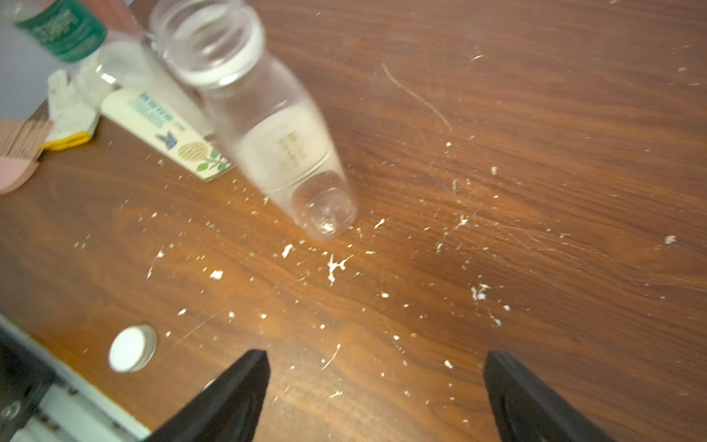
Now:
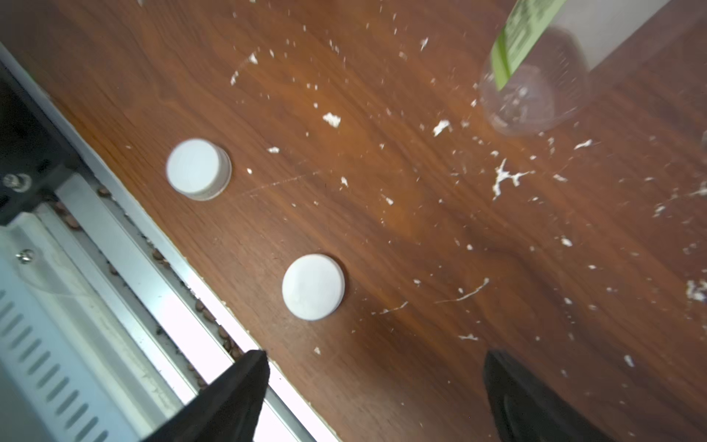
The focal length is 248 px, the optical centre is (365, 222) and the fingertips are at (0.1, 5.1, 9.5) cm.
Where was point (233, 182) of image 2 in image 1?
[158, 346]
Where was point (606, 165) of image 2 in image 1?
[397, 231]
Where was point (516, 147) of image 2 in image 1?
[337, 243]
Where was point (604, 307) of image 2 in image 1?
[421, 331]
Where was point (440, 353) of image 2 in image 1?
[319, 415]
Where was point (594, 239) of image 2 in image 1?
[402, 285]
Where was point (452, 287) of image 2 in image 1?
[317, 361]
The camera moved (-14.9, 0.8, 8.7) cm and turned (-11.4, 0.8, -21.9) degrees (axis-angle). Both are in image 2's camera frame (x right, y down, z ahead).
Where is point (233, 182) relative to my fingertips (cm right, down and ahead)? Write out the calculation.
Match in image 1: (158, 346)
Lens distortion: small
Corrected for the turn = (158, 346) rotated by (11.4, -0.8, 21.9) degrees = (140, 210)
Parallax in x = 140 − 233 = -93 px
Pixels from centre = 140 − 365 = -225 px
Depth = (focal length × move right − pixels from centre × move ahead) ÷ parallax = (248 × (-14.9) − (-225) × 8.7) ÷ (-93) = (-3695.2 − (-1957.5)) ÷ (-93) = -1737.7 ÷ (-93) = 18.7 cm
Right of the camera = (x − centre x) × depth ÷ focal length = (233 − 365) × 18.7 ÷ 248 = -10.0 cm
Down from the camera = (y − centre y) × depth ÷ focal length = (182 − 222) × 18.7 ÷ 248 = -3.0 cm
From the fingertips = (right, down, depth) − fingertips = (-10.0, -3.0, 18.7) − (0.1, 5.1, 9.5) = (-10.1, -8.1, 9.2) cm
Between the fingers? no
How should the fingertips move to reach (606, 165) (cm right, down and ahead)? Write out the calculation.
Match in image 1: (397, 231)
Lens distortion: small
Corrected for the turn = (397, 231) rotated by (11.4, -0.8, 21.9) degrees = (397, 193)
Parallax in x = 397 − 606 = -209 px
Pixels from centre = 397 − 365 = 32 px
Depth = (focal length × move right − pixels from centre × move ahead) ÷ parallax = (248 × (-14.9) − 32 × 8.7) ÷ (-209) = (-3695.2 − 278.4) ÷ (-209) = -3973.6 ÷ (-209) = 19.0 cm
Right of the camera ≈ 18.5 cm
Down from the camera ≈ -4.1 cm
From the fingertips = (right, down, depth) − fingertips = (18.5, -4.1, 19.0) − (0.1, 5.1, 9.5) = (18.4, -9.2, 9.5) cm
Between the fingers? no
